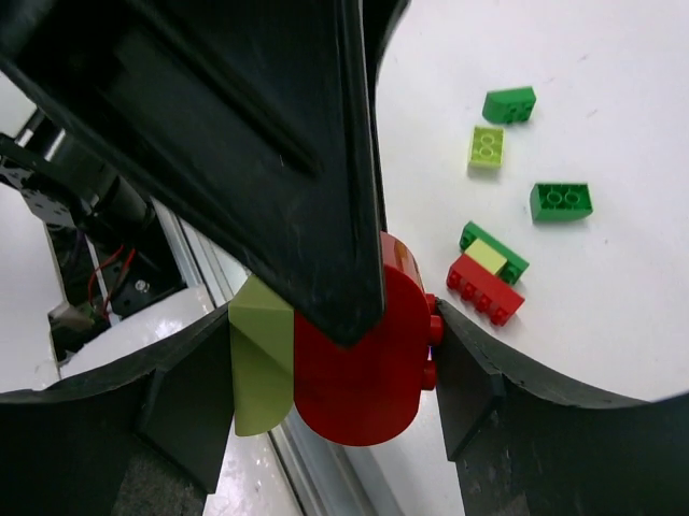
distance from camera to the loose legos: 15.3 inches
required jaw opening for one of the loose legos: 2.1 inches
